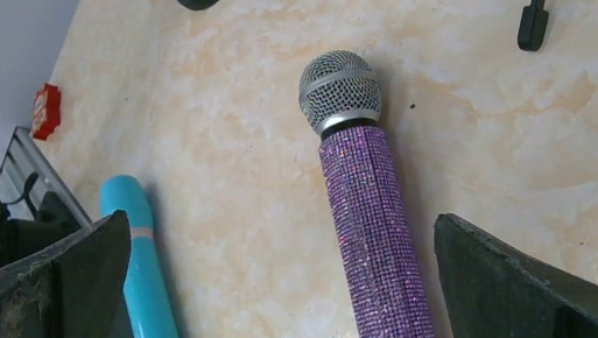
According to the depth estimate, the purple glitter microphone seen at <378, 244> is 26.4 cm from the camera.
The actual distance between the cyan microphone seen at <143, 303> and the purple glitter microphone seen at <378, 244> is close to 22.6 cm.
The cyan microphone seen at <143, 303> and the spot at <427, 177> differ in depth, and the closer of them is the spot at <427, 177>.
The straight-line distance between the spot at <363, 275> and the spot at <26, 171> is 61.4 cm.
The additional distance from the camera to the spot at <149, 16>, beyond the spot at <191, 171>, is 10.9 cm.
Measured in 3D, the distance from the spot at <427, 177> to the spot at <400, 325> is 8.6 cm.
